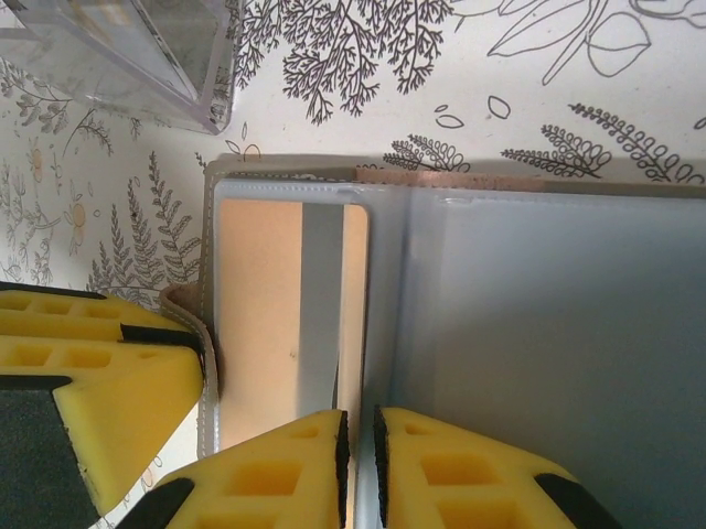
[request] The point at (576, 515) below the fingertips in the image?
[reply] yes
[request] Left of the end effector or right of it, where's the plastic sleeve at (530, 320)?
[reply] right
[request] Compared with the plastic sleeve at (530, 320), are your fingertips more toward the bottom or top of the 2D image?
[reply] bottom
